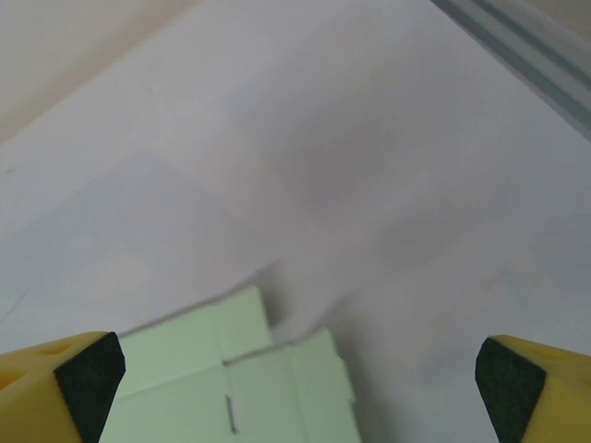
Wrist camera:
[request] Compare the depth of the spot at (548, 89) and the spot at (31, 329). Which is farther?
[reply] The spot at (31, 329).
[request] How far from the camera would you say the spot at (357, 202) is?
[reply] 231 mm.
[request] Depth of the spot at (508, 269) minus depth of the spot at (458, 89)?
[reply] -47 mm.
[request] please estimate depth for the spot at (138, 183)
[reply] 312 mm.
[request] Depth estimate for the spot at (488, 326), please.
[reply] 181 mm.
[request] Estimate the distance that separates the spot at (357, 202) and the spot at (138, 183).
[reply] 193 mm.
